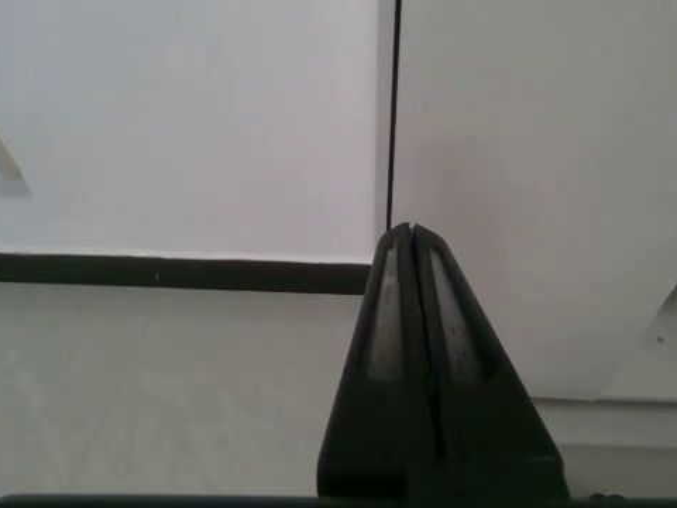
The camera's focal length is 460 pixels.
3D distance between point (x=673, y=59) and point (x=294, y=174)	52.5 centimeters
nearer item, point (x=189, y=143) vs point (x=673, y=59)	point (x=673, y=59)
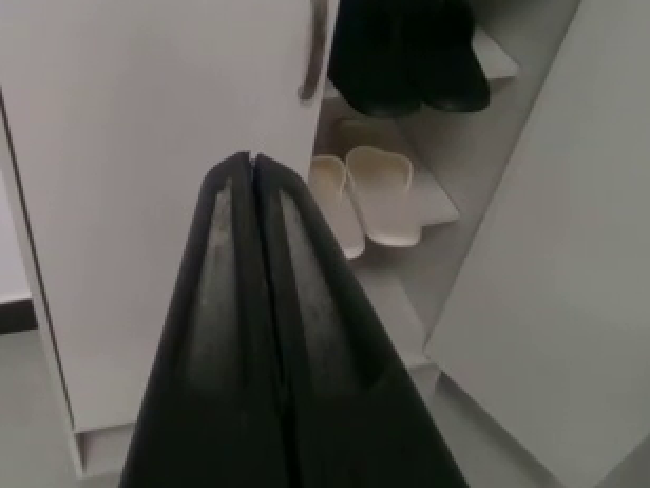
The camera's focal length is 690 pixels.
3D distance between point (x=522, y=157) and point (x=511, y=146)	3.6 centimeters
nearer item, point (x=522, y=157) vs point (x=79, y=176)	point (x=79, y=176)
